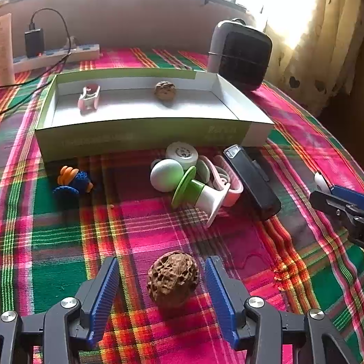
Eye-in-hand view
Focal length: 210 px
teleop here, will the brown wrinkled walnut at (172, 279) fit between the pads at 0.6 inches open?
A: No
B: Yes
A
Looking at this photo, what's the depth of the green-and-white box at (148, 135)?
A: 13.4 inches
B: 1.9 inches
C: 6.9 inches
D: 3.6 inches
C
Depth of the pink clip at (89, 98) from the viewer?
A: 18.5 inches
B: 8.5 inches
B
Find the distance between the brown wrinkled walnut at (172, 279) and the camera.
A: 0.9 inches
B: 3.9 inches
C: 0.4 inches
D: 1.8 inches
B
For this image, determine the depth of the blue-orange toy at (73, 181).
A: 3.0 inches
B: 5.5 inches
B
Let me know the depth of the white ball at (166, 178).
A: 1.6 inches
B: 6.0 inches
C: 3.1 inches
B
